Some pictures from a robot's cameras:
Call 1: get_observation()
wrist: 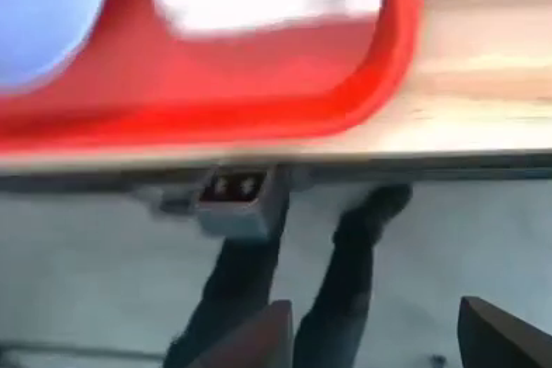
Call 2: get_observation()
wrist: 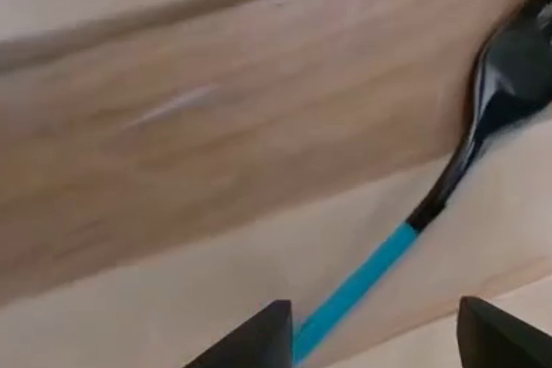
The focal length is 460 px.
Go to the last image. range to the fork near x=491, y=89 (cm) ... 10
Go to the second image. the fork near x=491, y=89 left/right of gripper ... right
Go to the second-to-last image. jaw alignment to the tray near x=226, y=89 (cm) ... 8 left, 4 up
